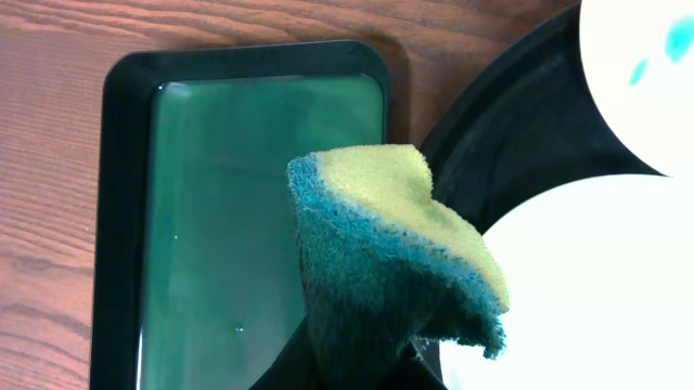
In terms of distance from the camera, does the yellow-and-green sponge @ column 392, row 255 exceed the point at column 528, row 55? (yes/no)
no
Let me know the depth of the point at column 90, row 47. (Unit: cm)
approximately 27.3 centimeters
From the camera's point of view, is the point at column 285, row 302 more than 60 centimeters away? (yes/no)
no
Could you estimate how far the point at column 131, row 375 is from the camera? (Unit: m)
approximately 0.249 meters
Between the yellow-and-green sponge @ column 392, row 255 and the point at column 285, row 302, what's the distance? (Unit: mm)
approximately 195 millimeters
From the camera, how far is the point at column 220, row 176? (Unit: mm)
approximately 245 millimeters
